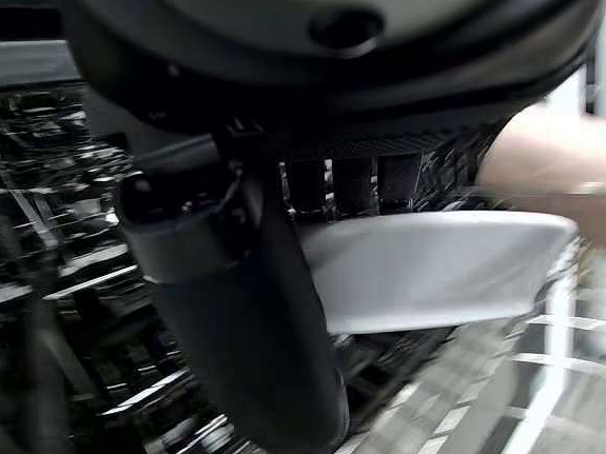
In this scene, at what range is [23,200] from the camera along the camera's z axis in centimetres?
13.7

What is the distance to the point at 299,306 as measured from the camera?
65 millimetres

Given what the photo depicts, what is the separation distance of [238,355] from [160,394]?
113 mm

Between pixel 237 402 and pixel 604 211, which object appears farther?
pixel 604 211

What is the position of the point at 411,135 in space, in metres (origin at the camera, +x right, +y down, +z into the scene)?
(0.022, -0.019, 0.066)

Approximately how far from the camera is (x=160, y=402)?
0.484 feet

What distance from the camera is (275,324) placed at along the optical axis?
0.06 meters

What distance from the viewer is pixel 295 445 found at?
3.10 inches

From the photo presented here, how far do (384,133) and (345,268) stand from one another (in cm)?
4.4

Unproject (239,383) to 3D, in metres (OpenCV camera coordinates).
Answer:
(-0.014, 0.035, 0.068)

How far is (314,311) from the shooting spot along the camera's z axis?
0.232ft

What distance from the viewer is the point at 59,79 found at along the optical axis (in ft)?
0.46

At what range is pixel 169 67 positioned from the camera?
1.82 inches

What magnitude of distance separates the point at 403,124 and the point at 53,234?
15.3 centimetres

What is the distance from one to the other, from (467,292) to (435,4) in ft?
0.29

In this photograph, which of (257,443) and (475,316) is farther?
(475,316)

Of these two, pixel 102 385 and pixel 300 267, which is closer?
pixel 300 267
